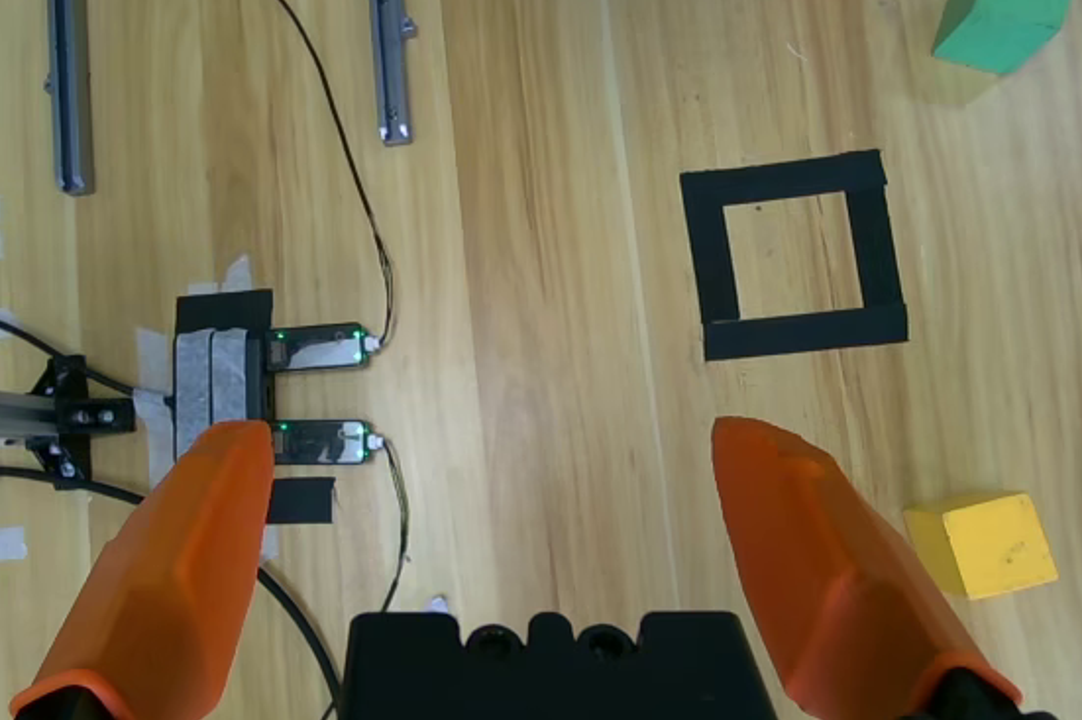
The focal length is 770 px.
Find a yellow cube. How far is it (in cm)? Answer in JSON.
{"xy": [984, 544], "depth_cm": 34.0}
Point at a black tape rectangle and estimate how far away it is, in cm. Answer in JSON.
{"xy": [796, 256], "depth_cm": 39.9}
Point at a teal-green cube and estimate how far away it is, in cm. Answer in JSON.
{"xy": [1008, 4], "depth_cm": 35.8}
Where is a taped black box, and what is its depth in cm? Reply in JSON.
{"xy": [258, 397], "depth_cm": 40.2}
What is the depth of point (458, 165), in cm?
42.3
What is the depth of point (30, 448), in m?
0.424
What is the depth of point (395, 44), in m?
0.420
